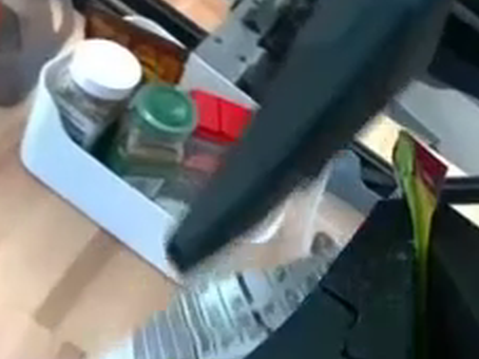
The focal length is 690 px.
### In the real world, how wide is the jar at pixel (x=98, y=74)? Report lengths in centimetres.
approximately 6.3cm

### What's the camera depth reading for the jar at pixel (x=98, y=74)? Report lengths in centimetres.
approximately 44.6cm

